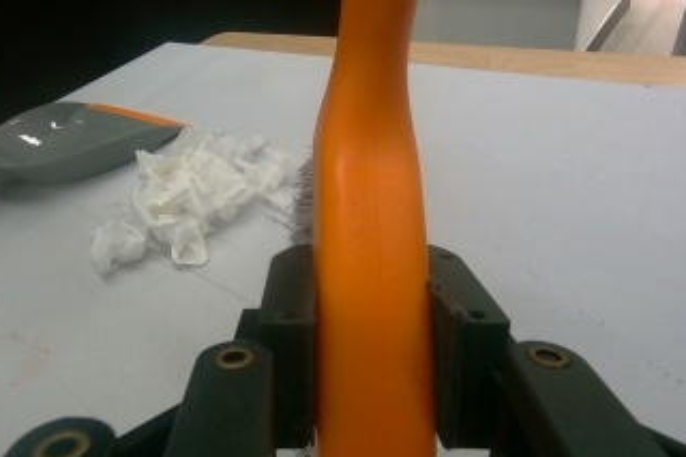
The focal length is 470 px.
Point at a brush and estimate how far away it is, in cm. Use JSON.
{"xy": [374, 256], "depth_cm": 8.8}
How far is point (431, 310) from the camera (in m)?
0.086
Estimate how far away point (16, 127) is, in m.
0.482
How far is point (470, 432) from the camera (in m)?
0.079
